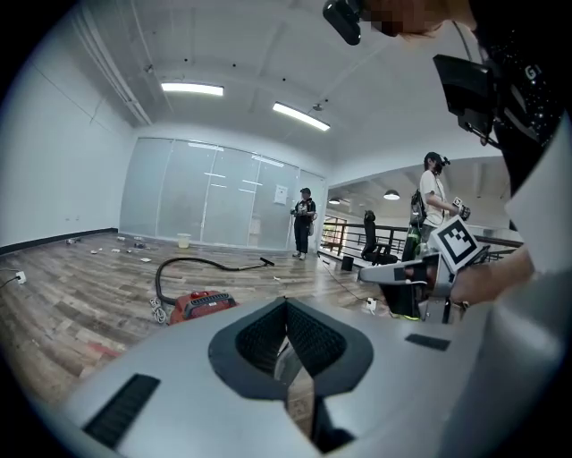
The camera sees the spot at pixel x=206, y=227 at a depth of 2.87 m.
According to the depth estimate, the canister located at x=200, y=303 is 0.28 m from the camera.
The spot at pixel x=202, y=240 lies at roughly 2.86 m from the camera.
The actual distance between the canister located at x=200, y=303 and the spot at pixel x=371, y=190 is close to 5.51 m.
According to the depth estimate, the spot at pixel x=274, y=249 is 3.53 m from the camera.
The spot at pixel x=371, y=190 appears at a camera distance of 4.36 m.
